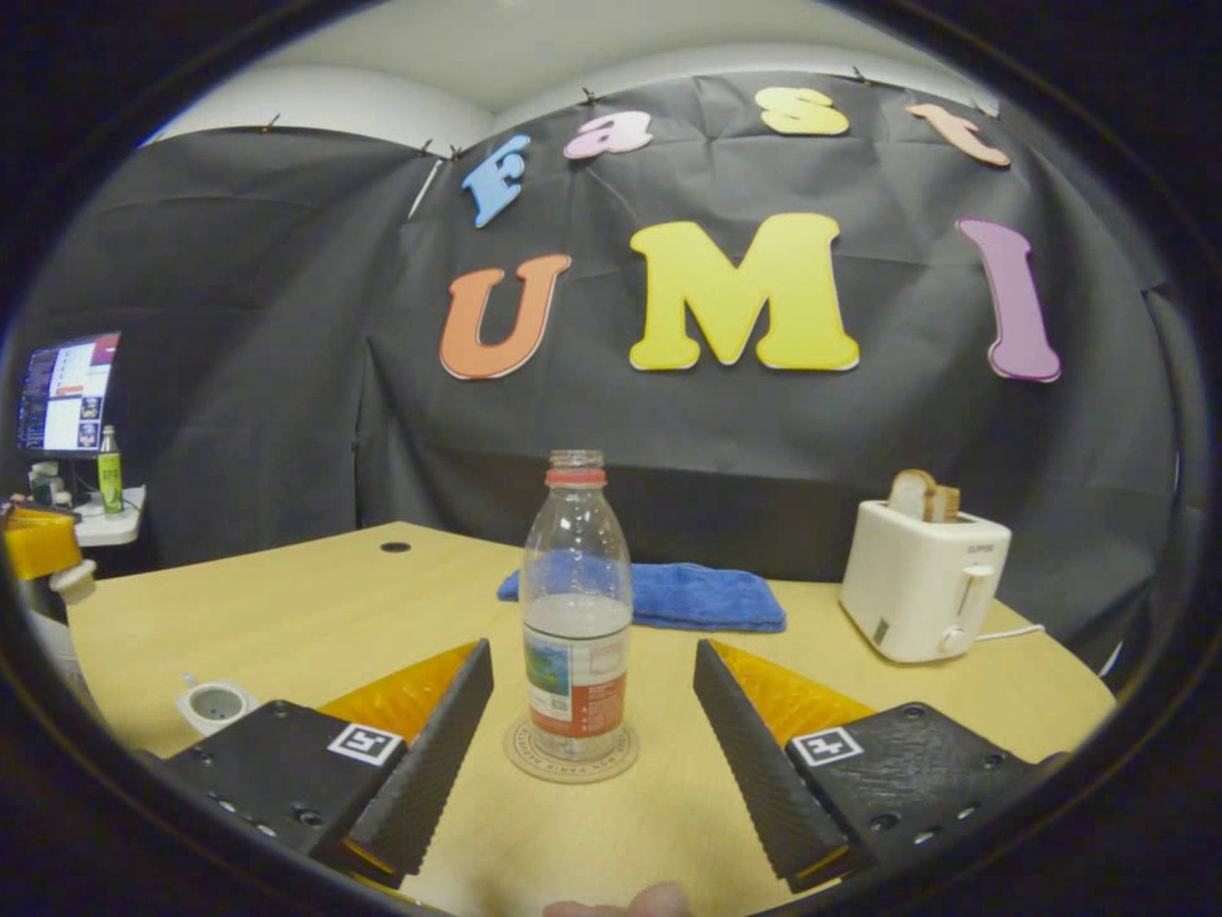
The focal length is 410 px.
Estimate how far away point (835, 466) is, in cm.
49.3
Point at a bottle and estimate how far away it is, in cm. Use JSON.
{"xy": [575, 590], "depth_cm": 19.1}
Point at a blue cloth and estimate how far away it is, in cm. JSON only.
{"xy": [694, 596], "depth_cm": 47.7}
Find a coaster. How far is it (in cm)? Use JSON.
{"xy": [564, 772], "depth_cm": 19.2}
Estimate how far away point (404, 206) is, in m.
1.049
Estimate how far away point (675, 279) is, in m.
0.613
